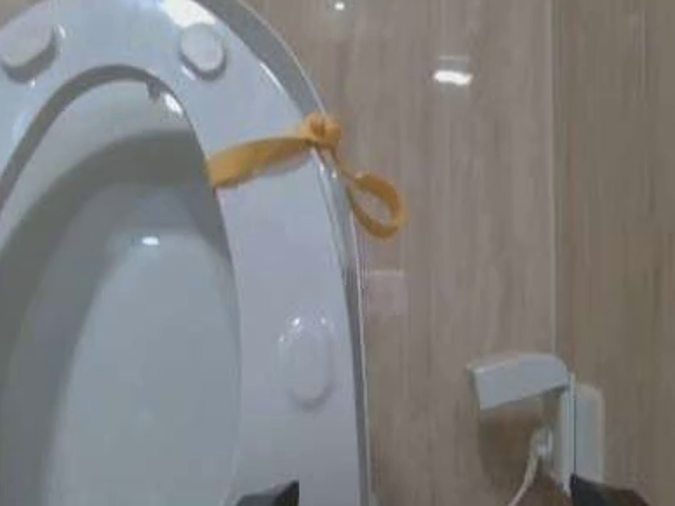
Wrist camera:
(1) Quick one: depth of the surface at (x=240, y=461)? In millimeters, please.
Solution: 394 mm
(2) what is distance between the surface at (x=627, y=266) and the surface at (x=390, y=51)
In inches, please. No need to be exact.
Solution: 16 in
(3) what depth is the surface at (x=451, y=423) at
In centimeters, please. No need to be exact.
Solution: 76 cm
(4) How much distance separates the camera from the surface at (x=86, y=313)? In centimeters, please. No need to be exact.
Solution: 51 cm
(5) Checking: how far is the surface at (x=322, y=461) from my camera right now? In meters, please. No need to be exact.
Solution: 0.38 m
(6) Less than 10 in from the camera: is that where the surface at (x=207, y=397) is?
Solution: No
